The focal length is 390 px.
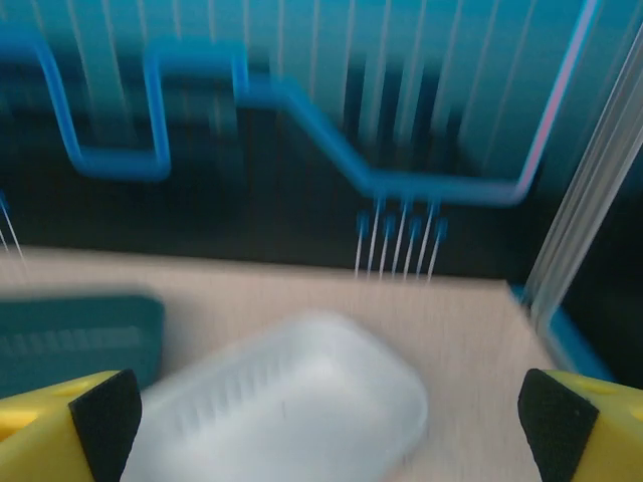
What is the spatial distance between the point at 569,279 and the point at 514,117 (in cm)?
23.4

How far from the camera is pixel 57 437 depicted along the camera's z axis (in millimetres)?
66

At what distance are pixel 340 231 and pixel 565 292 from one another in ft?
1.066

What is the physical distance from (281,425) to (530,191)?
42.5 cm

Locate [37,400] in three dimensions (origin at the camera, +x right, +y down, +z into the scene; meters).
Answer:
(-0.054, 0.029, 0.074)

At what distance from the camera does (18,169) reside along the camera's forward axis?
51.4cm

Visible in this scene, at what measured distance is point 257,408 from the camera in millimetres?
384

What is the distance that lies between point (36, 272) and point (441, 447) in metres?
0.559

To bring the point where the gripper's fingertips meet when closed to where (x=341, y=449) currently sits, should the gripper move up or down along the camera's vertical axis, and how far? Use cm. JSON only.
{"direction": "down", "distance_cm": 15.0}

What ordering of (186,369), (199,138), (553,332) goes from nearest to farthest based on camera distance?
1. (186,369)
2. (199,138)
3. (553,332)

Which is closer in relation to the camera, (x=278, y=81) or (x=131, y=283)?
(x=278, y=81)

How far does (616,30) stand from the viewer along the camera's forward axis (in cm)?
42.3

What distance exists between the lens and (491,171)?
1.667 ft

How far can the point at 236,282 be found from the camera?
0.549 metres

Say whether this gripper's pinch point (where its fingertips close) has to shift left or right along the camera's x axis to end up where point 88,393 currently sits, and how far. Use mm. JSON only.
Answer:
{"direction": "left", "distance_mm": 47}

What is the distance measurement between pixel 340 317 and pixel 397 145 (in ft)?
0.755

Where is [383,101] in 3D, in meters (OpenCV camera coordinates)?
(0.072, -0.171, 0.467)

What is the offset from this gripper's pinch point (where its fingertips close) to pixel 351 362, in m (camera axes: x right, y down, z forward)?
(0.027, 0.085, 0.309)

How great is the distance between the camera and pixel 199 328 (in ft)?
1.543

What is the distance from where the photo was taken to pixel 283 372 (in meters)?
0.412

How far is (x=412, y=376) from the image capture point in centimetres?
35.4

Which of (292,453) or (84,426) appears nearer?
(84,426)

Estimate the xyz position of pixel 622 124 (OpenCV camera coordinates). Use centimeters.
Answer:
(34.1, -13.8, 44.3)

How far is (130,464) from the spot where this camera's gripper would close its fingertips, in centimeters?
29.9

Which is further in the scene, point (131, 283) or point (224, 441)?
point (131, 283)

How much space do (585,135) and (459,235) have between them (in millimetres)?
194

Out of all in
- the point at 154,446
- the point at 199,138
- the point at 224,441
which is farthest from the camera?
the point at 199,138
